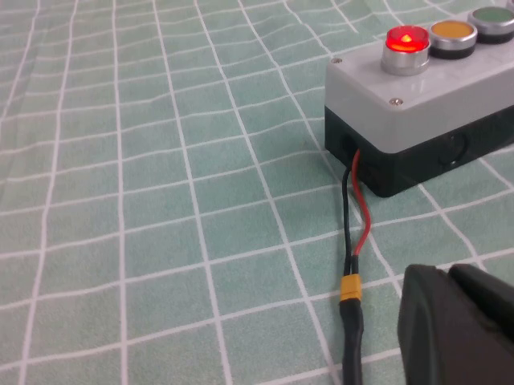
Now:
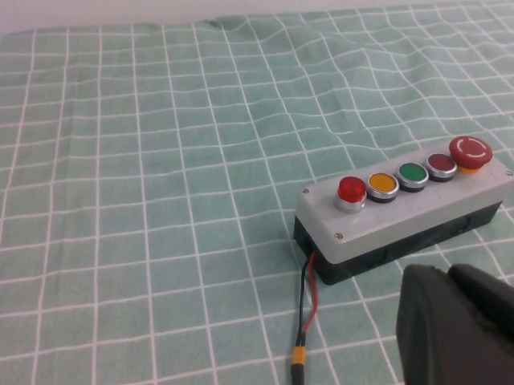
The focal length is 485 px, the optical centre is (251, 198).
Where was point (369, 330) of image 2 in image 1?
[457, 246]
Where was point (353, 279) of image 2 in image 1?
[421, 187]
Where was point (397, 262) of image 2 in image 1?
[482, 161]
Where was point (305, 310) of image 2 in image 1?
[353, 229]
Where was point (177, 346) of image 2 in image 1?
[159, 294]
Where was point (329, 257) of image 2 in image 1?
[383, 146]
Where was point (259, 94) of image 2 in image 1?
[265, 13]
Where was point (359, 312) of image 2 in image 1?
[437, 225]
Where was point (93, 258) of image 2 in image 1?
[45, 196]
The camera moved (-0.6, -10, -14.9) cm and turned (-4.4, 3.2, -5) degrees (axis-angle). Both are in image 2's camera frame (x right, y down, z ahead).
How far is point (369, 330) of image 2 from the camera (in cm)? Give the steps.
Same point in image 1: (457, 246)
Lens distortion: small
Without the rotation = (457, 246) rotated by (4.4, -3.2, 5) degrees = (421, 224)
Disparity in y = 224 - 330 = -106 px
Pixels from centre = 224 - 198 = 26 px
Depth = (focal length × move down - pixels from centre × move ahead) / disparity = (485 × (-10) - 26 × (-14.9)) / (-106) = (-4850 - (-387.4)) / (-106) = -4462.6 / (-106) = 42.1 cm
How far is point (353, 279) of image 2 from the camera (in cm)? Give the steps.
Same point in image 1: (421, 187)
Lens distortion: small
Without the rotation = (421, 187) rotated by (4.4, -3.2, 5) degrees = (394, 164)
Disparity in y = 164 - 279 = -115 px
Pixels from centre = 164 - 198 = -34 px
Depth = (focal length × move down - pixels from centre × move ahead) / disparity = (485 × (-10) - (-34) × (-14.9)) / (-115) = (-4850 - 506.6) / (-115) = -5356.6 / (-115) = 46.6 cm
